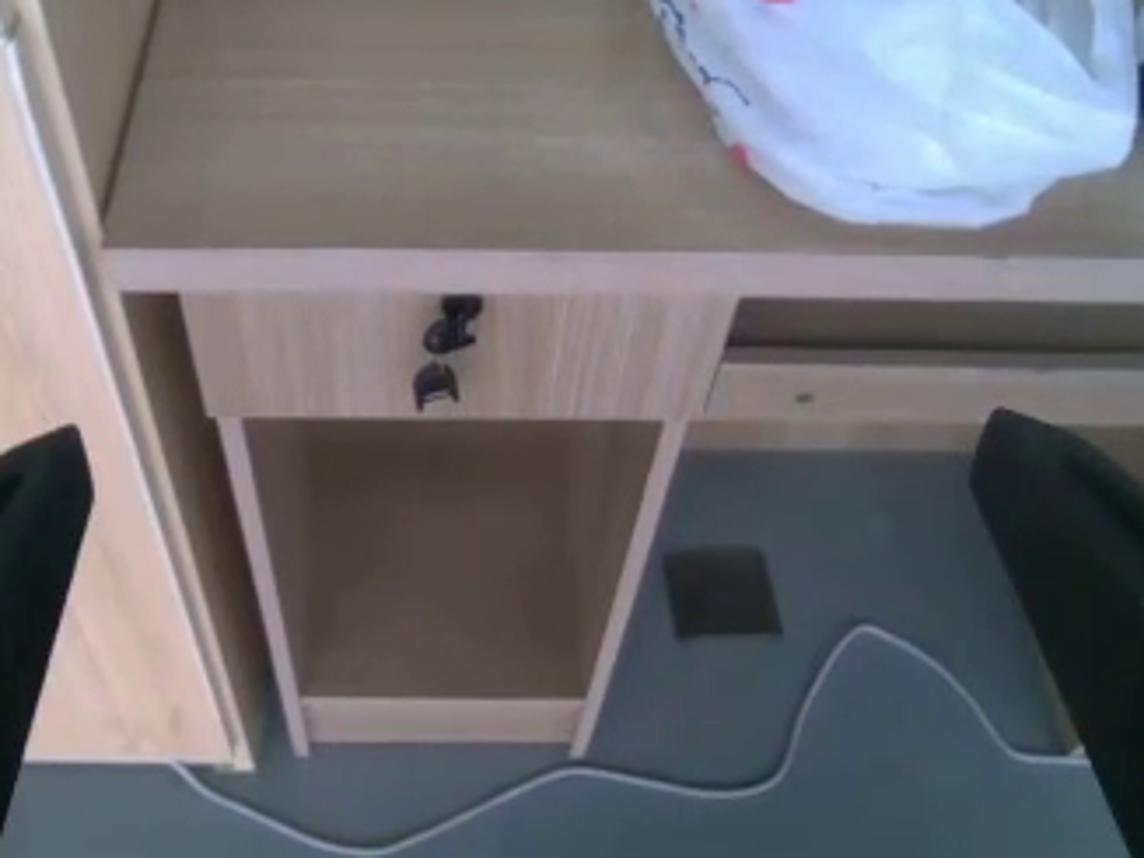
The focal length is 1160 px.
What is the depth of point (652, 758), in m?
1.144
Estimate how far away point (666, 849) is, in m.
1.098
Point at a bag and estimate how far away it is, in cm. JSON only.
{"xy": [893, 33], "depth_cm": 52.6}
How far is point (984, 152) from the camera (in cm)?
54.1
